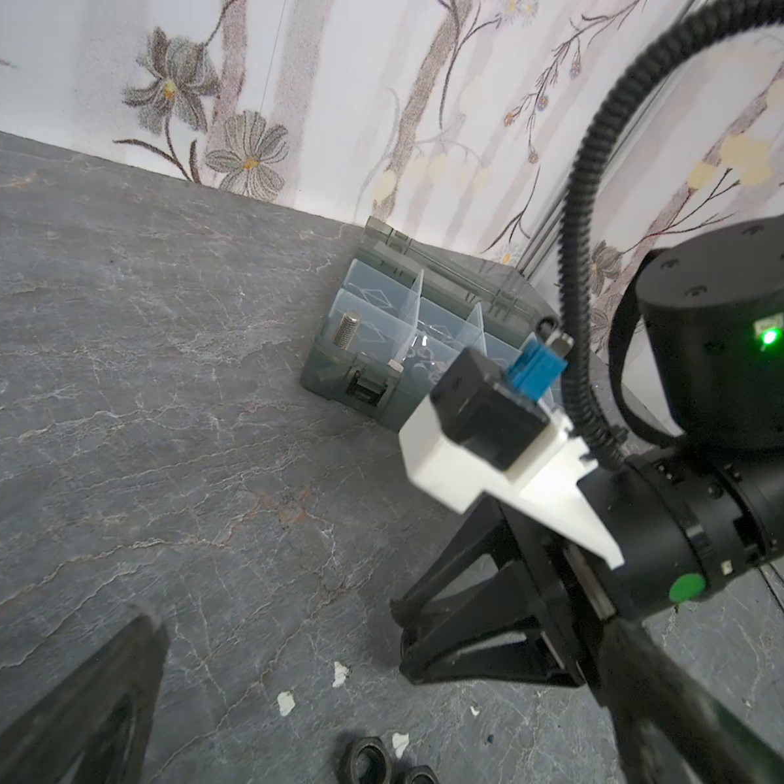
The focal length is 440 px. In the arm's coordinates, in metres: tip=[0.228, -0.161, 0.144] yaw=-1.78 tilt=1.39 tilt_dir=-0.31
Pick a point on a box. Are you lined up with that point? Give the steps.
Box: pixel (323, 370)
Going straight down, the gripper lands at: (225, 782)
Error right in the image ≈ 0.007 m
Error up in the image ≈ 0.220 m
Image right, in the arm's axes = (cos(yaw), sin(yaw)) = (cos(-1.78), sin(-1.78)) = (-0.208, -0.978)
Image up, in the arm's axes = (-sin(yaw), cos(yaw)) = (0.978, -0.208)
Move = error right × image right + error up × image up = 0.007 × (-0.208, -0.978) + 0.220 × (0.978, -0.208) = (0.214, -0.053) m
Goal = tip + move = (0.228, -0.161) + (0.214, -0.053) = (0.442, -0.214) m
Distance to move = √(0.214² + (-0.053)²) = 0.220 m
Lined up (within 0.02 m)? 0.220 ≥ 0.02, so no
